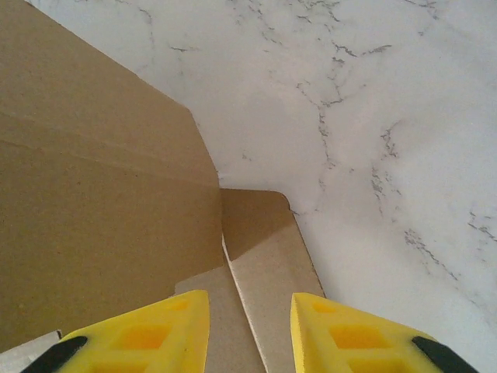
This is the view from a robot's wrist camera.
Question: does the gripper need to shift right to line up with the cardboard at (116, 214)
Yes or no?
Answer: No.

Question: Tell me the distance from the viewpoint to the cardboard at (116, 214).
Answer: Around 0.106 meters.

Question: In the eye-in-hand camera, how far vertically is the cardboard at (116, 214) from the gripper's approach line?
Answer: Up: 0.020 meters.

